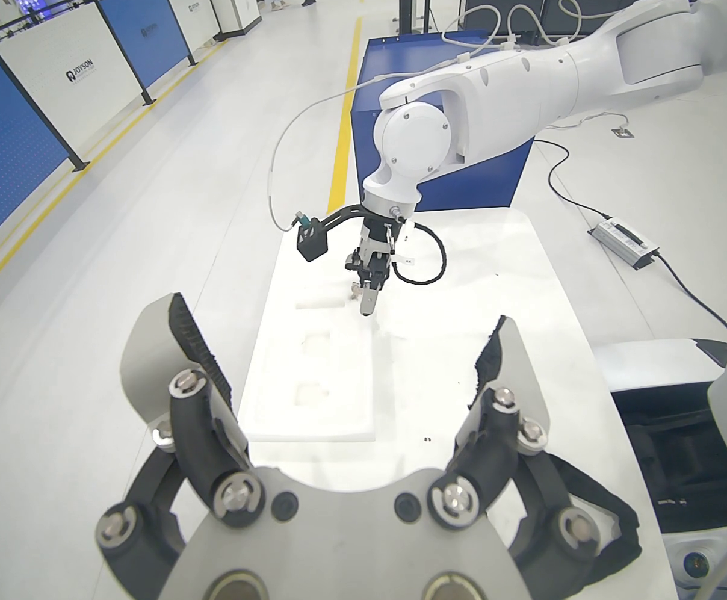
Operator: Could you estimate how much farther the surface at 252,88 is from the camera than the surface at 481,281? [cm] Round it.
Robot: 249 centimeters
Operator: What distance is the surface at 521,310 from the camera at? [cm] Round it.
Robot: 55 centimeters
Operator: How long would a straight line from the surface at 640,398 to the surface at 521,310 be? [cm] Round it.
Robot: 46 centimeters
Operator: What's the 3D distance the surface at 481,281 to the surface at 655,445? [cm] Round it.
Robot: 60 centimeters
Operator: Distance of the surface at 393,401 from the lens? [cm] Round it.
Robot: 46 centimeters
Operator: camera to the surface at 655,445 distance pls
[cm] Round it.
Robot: 65 centimeters
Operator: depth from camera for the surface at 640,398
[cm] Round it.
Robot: 68 centimeters
